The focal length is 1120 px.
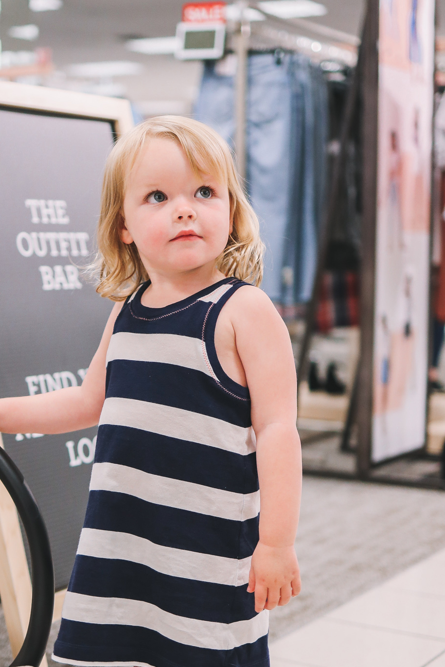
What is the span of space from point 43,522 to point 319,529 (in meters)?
2.26

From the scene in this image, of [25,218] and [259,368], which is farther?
[25,218]

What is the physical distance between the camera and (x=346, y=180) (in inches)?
216

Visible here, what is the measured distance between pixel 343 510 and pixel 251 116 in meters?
2.05

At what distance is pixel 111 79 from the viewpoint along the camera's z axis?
19.2 meters

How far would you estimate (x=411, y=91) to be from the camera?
4.62 metres

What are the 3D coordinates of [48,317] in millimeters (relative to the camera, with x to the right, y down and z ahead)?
(-378, -34, 2425)

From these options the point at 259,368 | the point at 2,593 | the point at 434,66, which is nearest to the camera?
the point at 259,368

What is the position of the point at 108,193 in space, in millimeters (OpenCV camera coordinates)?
(-170, -209, 1668)

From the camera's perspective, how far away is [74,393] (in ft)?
5.78

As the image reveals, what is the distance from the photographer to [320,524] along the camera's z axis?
3949mm

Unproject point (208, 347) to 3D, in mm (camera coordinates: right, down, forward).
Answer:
(-19, 20, 1552)

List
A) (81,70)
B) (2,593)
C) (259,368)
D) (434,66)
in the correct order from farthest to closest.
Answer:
1. (81,70)
2. (434,66)
3. (2,593)
4. (259,368)

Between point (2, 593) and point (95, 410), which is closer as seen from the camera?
point (95, 410)

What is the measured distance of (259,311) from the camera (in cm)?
156

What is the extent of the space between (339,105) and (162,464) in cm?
438

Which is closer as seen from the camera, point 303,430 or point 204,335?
point 204,335

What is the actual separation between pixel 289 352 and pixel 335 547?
2218 mm

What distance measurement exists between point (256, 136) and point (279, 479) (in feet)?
13.1

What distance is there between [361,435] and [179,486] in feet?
9.94

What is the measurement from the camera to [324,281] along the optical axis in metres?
5.55

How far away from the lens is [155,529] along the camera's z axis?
1576 mm

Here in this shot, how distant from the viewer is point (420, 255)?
4.75 metres
